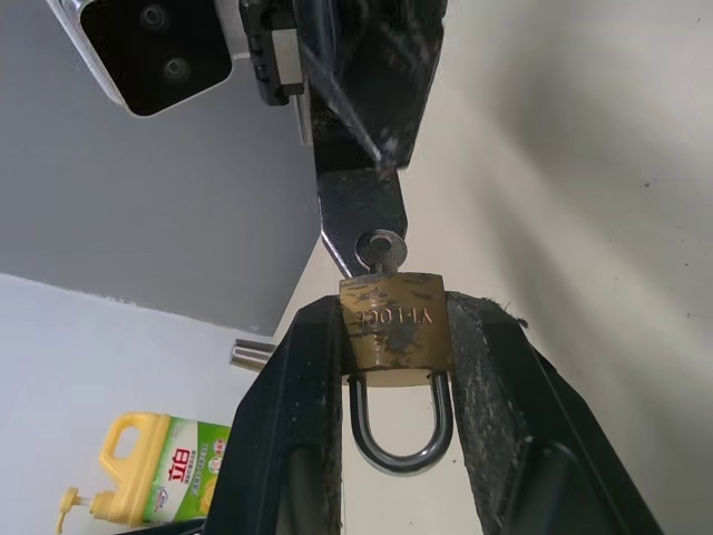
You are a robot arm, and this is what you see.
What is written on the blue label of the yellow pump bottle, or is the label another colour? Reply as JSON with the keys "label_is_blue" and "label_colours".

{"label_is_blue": false, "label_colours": ["green", "white"]}

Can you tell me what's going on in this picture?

A brass padlock is held between my dark gripper fingers with a key at its keyhole, and a yellow pump bottle stands off to the side on a pale surface.

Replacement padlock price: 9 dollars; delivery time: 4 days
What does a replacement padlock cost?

A replacement padlock costs 9 dollars.

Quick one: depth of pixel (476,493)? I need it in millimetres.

76

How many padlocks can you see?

Just one

